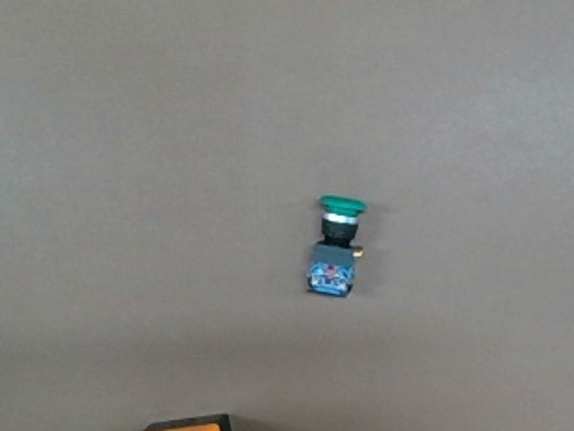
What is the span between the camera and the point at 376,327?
0.603 m

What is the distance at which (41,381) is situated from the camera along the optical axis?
657 mm

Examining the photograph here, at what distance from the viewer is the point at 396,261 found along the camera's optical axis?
0.598 meters

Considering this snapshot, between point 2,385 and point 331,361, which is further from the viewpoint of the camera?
point 2,385

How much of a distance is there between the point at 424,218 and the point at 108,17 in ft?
1.008

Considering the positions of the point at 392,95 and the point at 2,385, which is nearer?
the point at 392,95

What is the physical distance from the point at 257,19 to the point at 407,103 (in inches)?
5.50

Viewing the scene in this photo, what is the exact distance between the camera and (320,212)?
2.000ft

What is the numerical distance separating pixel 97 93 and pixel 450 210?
12.17 inches

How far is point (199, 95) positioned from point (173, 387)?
249mm

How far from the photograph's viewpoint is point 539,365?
22.71 inches

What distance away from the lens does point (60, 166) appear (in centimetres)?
65.0

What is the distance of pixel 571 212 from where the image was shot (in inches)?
22.45

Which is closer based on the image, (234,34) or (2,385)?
(234,34)

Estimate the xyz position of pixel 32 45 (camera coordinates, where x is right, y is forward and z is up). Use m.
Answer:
(-0.206, 0.652, 0.138)

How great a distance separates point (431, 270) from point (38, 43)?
37.7 centimetres

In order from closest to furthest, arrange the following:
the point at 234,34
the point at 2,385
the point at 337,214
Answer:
the point at 337,214
the point at 234,34
the point at 2,385

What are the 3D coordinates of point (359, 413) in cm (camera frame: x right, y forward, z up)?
(6.2, 60.7, -17.1)

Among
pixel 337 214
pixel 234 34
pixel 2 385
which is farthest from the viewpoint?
pixel 2 385

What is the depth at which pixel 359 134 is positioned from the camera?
602 millimetres

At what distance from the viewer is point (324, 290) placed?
22.99 inches

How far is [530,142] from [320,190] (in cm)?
17.8

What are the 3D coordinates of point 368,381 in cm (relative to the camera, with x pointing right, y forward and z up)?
(7.0, 60.5, -14.3)
